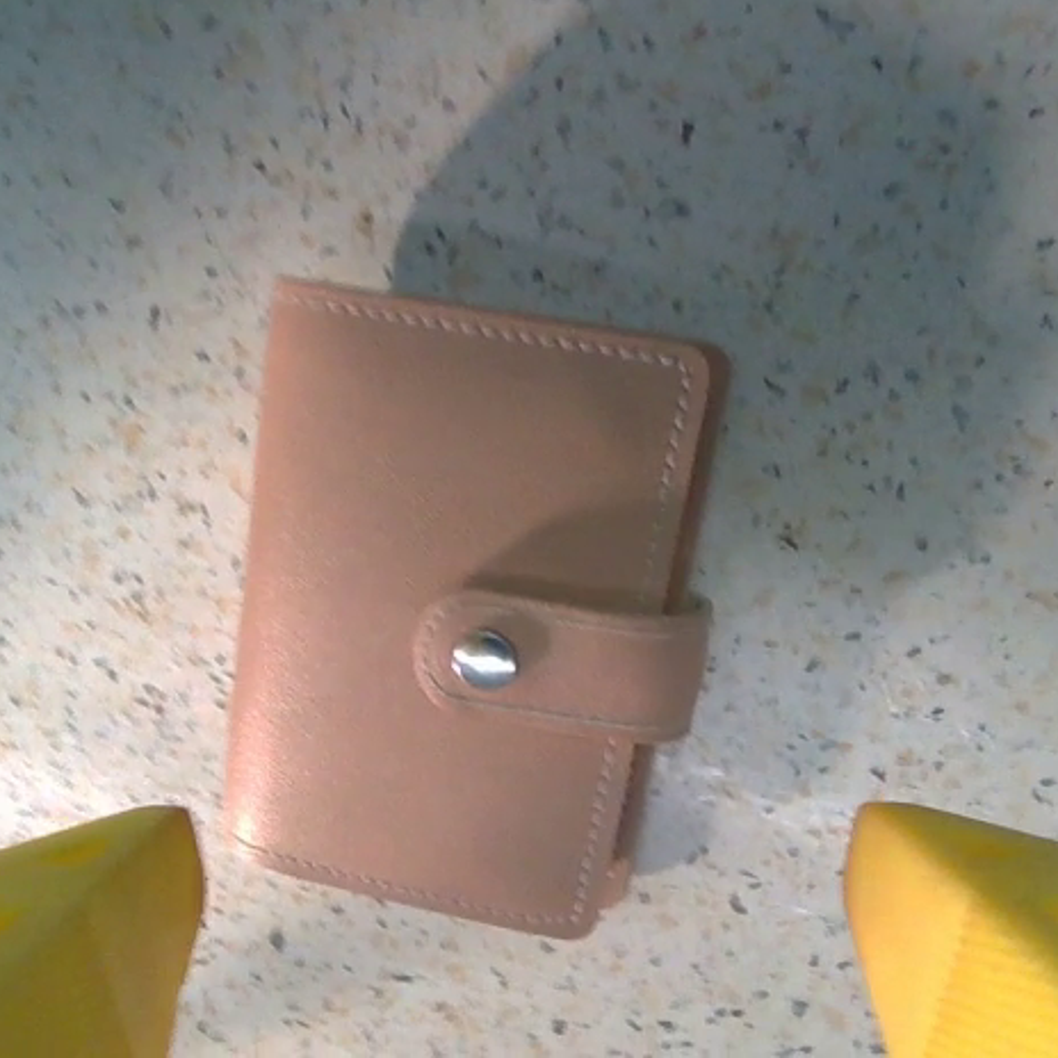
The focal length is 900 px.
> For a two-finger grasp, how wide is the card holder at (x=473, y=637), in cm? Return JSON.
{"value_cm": 7.8}
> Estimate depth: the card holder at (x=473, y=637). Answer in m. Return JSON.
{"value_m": 0.141}
